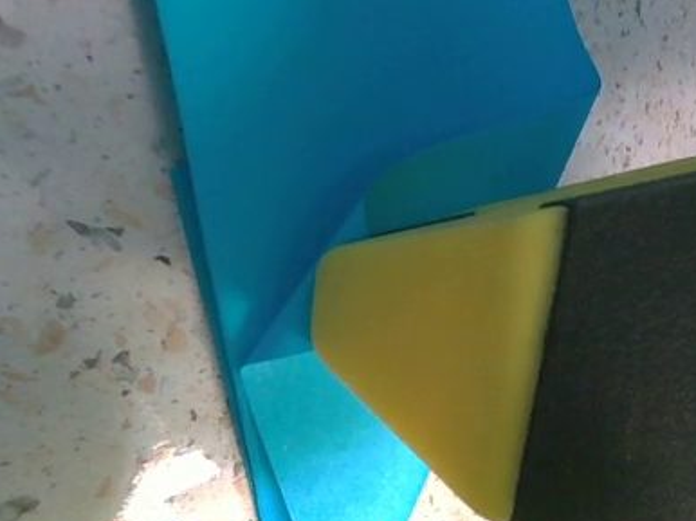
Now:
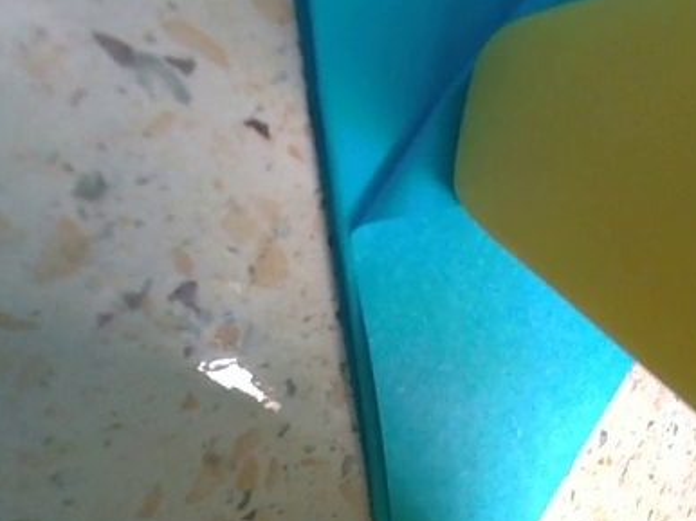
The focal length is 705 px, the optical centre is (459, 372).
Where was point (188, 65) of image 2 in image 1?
[119, 231]
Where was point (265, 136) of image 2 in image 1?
[168, 264]
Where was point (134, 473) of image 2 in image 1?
[93, 468]
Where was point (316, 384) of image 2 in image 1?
[211, 413]
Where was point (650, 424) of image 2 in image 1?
hidden
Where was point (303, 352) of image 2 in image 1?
[200, 392]
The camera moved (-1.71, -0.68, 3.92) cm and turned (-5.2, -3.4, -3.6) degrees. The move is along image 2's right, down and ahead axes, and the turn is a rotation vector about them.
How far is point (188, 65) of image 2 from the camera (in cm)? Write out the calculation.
Match in image 1: (119, 231)
Lens distortion: small
With the camera's turn undone = (119, 231) rotated by (5.2, 3.4, 3.6) degrees = (173, 148)
Parallax in y = 148 - 65 = 83 px
Pixels from centre = 148 - 372 = -224 px
Depth = (focal length * move down - pixels from centre * move ahead) / parallax = (705 * (-0.68) - (-224) * 3.92) / 83 = (-479.4 - (-878.08)) / 83 = 398.68 / 83 = 4.8 cm
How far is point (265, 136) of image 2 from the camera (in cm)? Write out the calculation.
Match in image 1: (168, 264)
Lens distortion: small
With the camera's turn undone = (168, 264) rotated by (5.2, 3.4, 3.6) degrees = (220, 184)
Parallax in y = 184 - 136 = 48 px
Pixels from centre = 184 - 372 = -188 px
Depth = (focal length * move down - pixels from centre * move ahead) / parallax = (705 * (-0.68) - (-188) * 3.92) / 48 = (-479.4 - (-736.96)) / 48 = 257.56 / 48 = 5.4 cm
